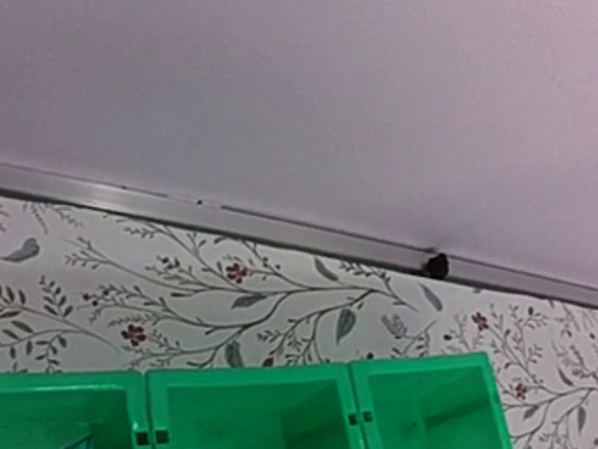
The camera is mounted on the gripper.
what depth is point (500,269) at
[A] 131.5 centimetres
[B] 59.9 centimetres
B

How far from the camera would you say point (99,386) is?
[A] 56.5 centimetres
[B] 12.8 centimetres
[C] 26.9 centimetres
C

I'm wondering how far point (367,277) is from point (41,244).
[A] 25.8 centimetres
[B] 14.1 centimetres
A

